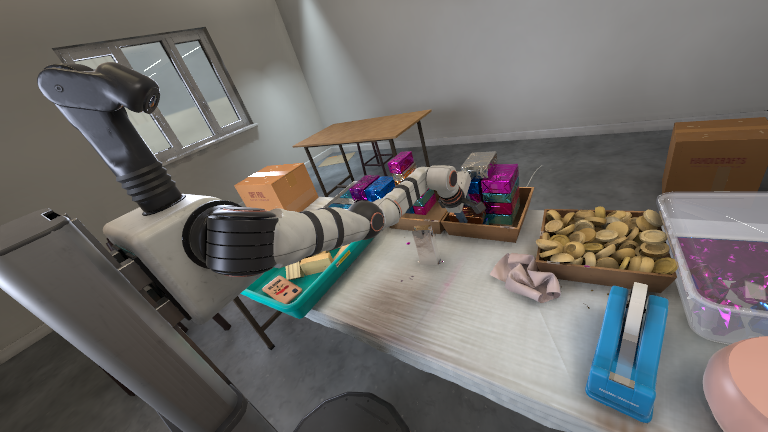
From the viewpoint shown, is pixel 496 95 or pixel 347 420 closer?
pixel 347 420

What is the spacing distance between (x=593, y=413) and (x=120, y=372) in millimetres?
714

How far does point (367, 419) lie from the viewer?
1045 millimetres

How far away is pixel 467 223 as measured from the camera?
0.917 metres

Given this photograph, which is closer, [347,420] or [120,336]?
[120,336]

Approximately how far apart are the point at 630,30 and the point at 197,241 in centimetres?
348.2

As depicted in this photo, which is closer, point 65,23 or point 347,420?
point 347,420

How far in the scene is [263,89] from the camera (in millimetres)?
4086

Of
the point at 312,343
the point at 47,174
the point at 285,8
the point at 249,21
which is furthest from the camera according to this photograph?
the point at 285,8

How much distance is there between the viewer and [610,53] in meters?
2.591

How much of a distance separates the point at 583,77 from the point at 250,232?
135.42 inches

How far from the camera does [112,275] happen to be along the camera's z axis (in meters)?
0.375

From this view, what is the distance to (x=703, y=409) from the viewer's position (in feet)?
1.473

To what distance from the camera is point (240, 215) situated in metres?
0.405

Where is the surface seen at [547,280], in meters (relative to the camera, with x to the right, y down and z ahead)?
(0.398, 0.157, 0.708)

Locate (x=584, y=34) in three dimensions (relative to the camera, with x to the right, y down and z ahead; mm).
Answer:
(1798, -1627, 2612)

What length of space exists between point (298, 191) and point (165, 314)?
1057mm

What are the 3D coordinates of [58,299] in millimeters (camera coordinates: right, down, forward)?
(-373, 96, 334)

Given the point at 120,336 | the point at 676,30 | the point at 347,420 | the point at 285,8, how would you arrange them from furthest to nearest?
1. the point at 285,8
2. the point at 676,30
3. the point at 347,420
4. the point at 120,336

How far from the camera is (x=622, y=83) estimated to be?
2659 millimetres

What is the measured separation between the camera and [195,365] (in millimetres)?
461

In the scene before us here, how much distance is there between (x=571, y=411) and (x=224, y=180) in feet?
13.506

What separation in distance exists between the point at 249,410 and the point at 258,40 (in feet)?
15.220
